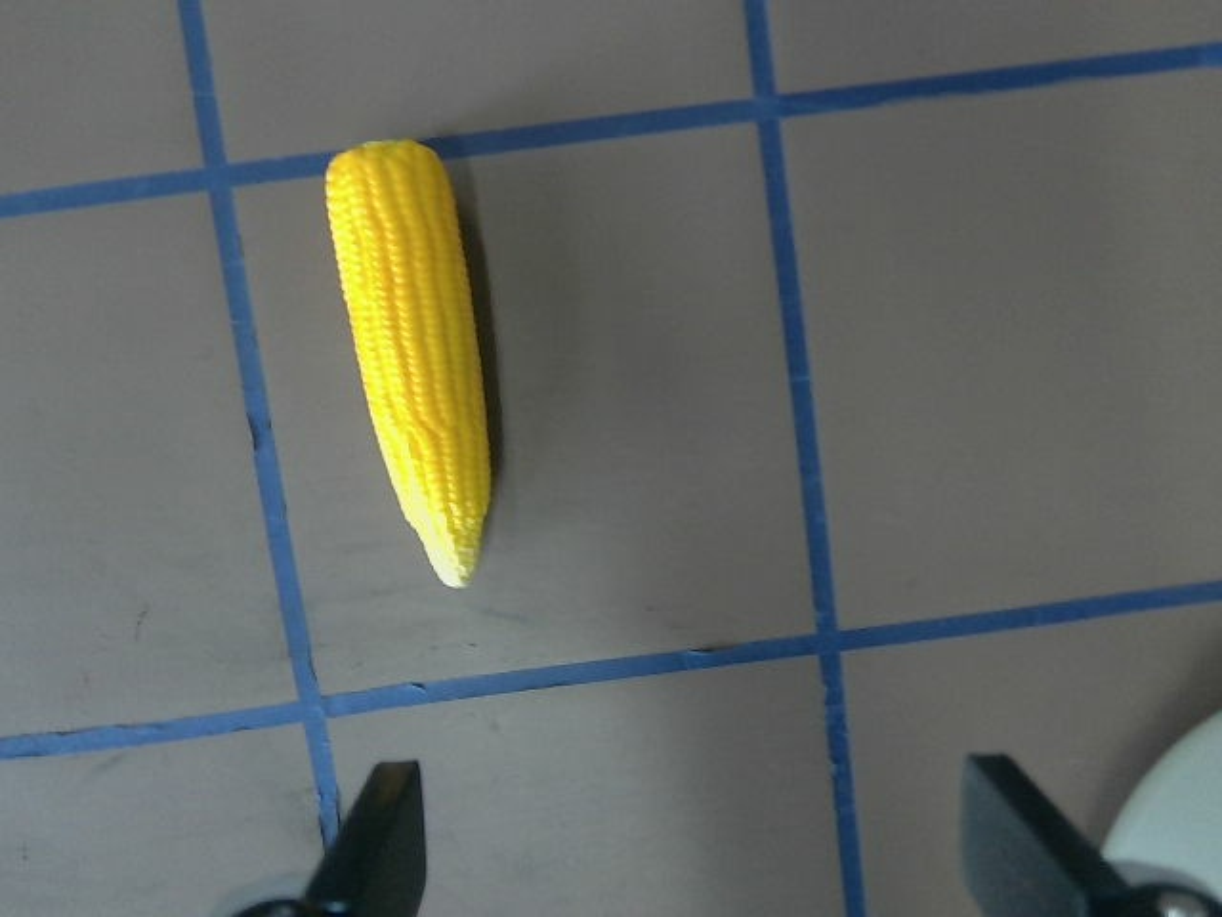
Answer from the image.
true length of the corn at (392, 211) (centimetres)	18.5
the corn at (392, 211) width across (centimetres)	4.8
